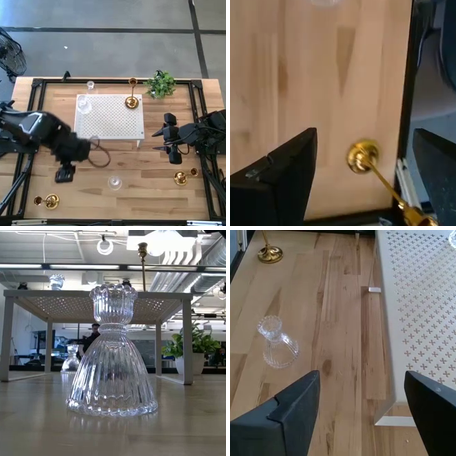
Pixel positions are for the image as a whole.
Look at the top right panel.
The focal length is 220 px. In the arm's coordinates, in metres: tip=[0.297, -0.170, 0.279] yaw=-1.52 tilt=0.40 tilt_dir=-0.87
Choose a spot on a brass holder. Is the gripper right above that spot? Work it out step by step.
Brass holder: pixel (364, 156)
Where the gripper would land: (300, 98)
Gap right in the picture ≈ 0.114 m
Gap up in the picture ≈ -0.114 m
Picture right, in the arm's axes = (cos(yaw), sin(yaw)) = (cos(-1.52), sin(-1.52)) = (0.051, -0.999)
Picture up, in the arm's axes = (-sin(yaw), cos(yaw)) = (0.999, 0.051)
Move = gap right × picture right + gap up × picture up = 0.114 × (0.051, -0.999) + (-0.114) × (0.999, 0.051) = (-0.108, -0.120) m
New position = tip + move = (0.297, -0.170) + (-0.108, -0.120) = (0.189, -0.290) m
Length of the move = √((-0.108)² + (-0.120)²) = 0.161 m
Lined up (within 0.02 m)? 0.161 ≥ 0.02, so no
